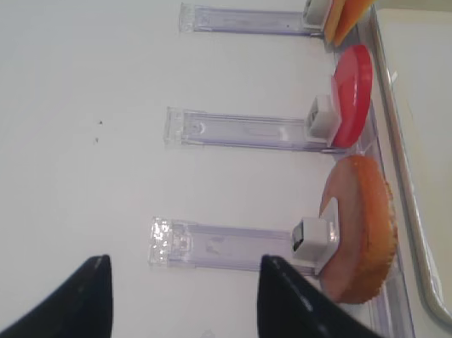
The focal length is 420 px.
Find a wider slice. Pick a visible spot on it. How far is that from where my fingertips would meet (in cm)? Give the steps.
Where the fingertips would meet: at (185, 271), depth ~ 12.1 cm
Wider slice: at (352, 277), depth ~ 24.2 cm
Ahead = object depth - fingertip depth = 24.2 - 12.1 = 12.1 cm
Right of the fingertips ~ 9.7 cm
Down from the fingertips ~ 3.1 cm
Straight-line distance = sqrt(ahead**2 + right**2 + down**2) = sqrt(12.1**2 + 9.7**2 + 3.1**2) = 15.8 cm
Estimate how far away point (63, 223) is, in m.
0.339
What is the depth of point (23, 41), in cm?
45.2
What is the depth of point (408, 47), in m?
0.432
